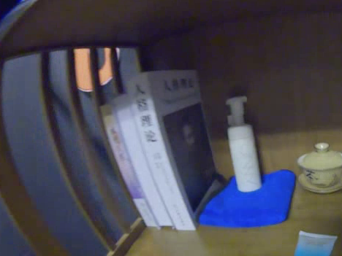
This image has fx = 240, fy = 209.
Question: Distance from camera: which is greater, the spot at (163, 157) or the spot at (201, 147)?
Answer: the spot at (201, 147)

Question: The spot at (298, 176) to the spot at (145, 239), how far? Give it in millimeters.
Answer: 294 millimeters

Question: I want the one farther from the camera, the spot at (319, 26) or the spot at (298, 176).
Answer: the spot at (298, 176)

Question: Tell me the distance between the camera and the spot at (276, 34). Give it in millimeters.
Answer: 345 millimeters

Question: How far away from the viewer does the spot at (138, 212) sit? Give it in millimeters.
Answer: 374 millimeters

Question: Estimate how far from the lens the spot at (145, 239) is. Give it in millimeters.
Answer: 333 millimeters

